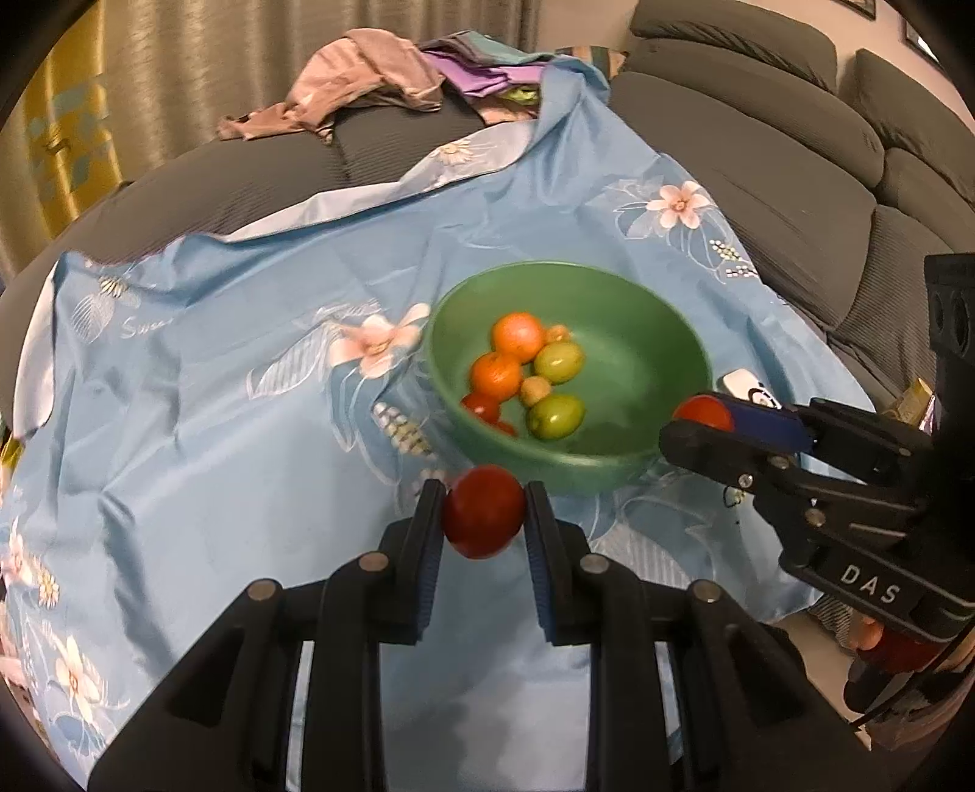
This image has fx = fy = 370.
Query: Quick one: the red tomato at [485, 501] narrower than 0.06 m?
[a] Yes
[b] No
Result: a
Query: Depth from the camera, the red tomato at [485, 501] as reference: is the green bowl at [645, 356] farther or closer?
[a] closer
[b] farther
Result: b
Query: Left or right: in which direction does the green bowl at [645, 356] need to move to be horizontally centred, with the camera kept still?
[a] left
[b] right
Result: a
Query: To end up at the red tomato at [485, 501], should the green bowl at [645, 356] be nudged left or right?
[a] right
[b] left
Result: b
